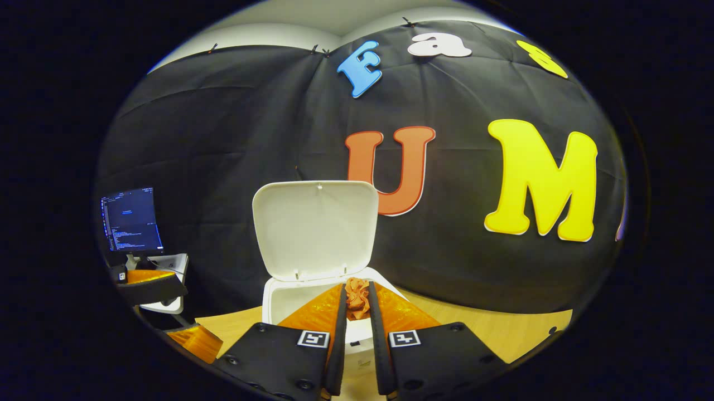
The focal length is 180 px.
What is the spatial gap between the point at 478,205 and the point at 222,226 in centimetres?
110.4

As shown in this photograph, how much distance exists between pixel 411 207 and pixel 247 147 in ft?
2.484

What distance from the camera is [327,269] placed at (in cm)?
30.4

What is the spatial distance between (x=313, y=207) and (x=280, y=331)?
0.207 metres

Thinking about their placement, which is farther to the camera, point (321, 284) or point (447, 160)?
point (447, 160)

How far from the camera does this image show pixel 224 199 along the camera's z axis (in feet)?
2.403

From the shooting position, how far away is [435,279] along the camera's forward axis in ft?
1.552

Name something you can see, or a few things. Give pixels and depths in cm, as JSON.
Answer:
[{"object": "small crumpled orange paper wad", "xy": [356, 294], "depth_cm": 12.5}, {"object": "white plastic desktop bin", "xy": [278, 295], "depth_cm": 25.3}]

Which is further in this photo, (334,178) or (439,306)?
(334,178)

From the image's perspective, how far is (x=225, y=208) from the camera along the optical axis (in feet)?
2.398

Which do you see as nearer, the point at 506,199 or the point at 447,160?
the point at 506,199

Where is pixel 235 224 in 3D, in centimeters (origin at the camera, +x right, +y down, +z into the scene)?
(-61.4, 10.6, 72.0)

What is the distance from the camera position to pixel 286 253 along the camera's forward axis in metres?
0.264

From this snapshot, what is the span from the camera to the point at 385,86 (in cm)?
50.2

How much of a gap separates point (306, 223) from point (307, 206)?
30 mm

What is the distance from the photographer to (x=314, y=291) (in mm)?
288

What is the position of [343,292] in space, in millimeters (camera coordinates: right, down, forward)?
(-13, 78, 125)

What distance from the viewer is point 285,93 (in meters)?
0.672
